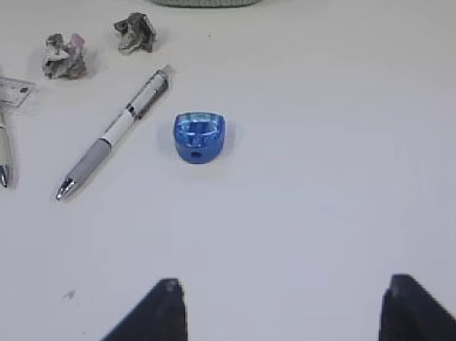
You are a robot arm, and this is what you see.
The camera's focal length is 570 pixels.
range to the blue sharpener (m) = 0.416
